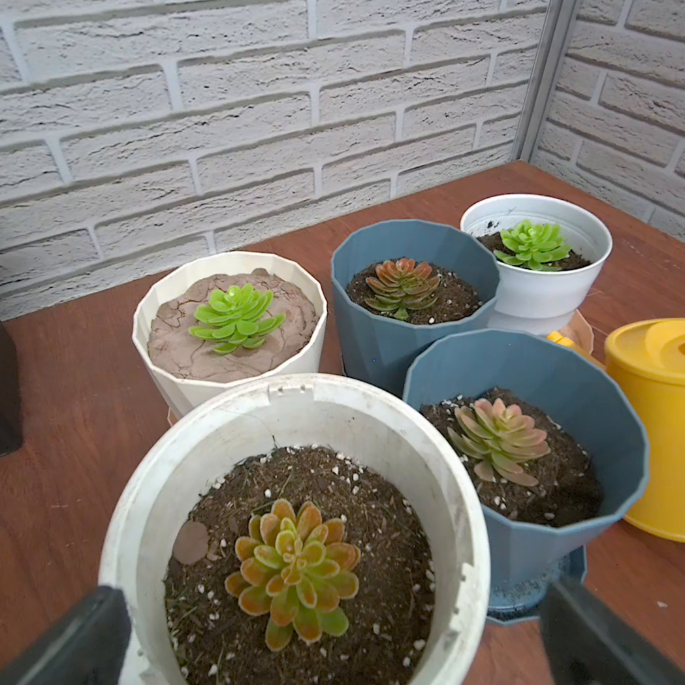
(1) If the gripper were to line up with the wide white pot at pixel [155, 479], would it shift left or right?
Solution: Left.
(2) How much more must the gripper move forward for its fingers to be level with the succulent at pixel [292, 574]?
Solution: 7.6 cm.
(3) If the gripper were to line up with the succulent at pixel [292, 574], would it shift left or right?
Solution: Left.
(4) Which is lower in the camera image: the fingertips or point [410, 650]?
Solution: Point [410, 650].
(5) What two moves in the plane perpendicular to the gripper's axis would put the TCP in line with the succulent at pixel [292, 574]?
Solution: 2.1 cm to the left; 9.2 cm down.
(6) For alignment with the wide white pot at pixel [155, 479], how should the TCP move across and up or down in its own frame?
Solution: 8.9 cm to the left; 6.4 cm down.
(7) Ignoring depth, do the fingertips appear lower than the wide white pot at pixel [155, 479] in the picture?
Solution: Yes.
